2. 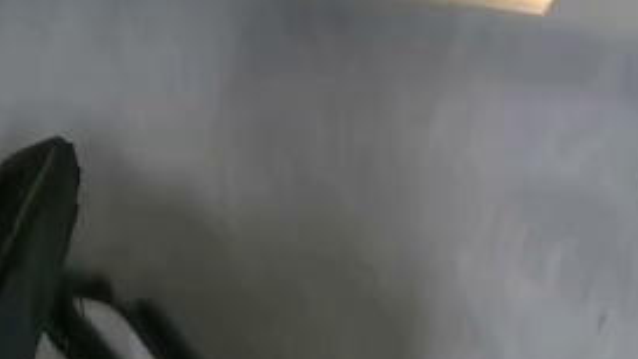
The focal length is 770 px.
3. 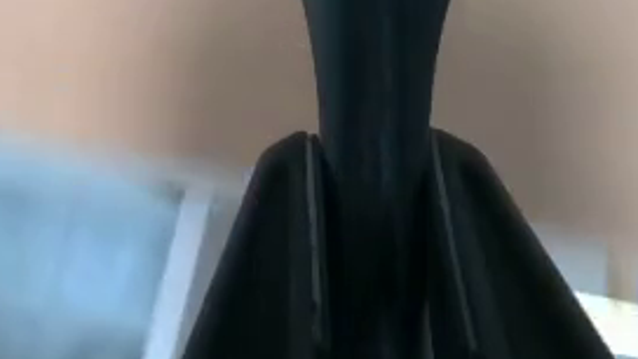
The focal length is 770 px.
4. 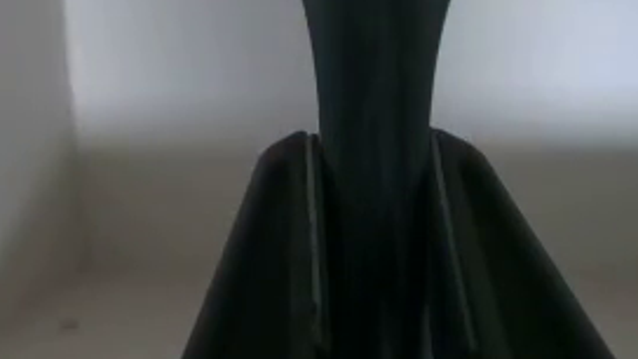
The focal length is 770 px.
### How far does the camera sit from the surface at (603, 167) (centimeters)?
The surface at (603, 167) is at a depth of 35.1 cm.

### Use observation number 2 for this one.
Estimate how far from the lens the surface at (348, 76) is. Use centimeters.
Relative to the camera, the surface at (348, 76) sits at a depth of 76.9 cm.

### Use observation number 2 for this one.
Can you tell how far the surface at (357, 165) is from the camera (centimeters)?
From the lens, the surface at (357, 165) is about 75.7 cm away.

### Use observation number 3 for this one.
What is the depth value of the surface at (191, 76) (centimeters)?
The range from the camera to the surface at (191, 76) is 21.7 cm.

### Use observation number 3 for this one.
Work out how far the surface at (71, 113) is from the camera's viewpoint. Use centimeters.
The distance from the camera to the surface at (71, 113) is 21.8 cm.

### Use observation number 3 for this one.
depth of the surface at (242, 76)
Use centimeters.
The photo places the surface at (242, 76) at a depth of 21.5 cm.

